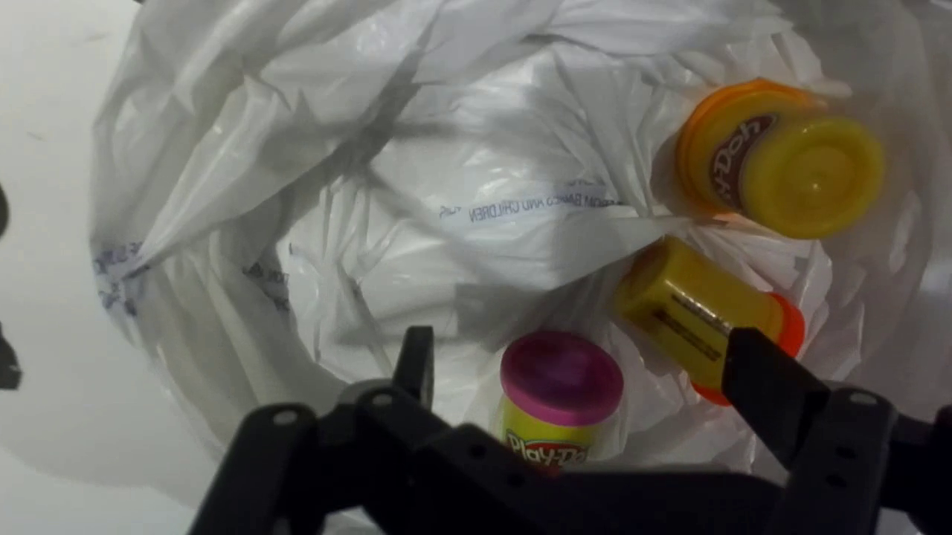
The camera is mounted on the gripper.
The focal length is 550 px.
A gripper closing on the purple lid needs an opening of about 0.050 m.
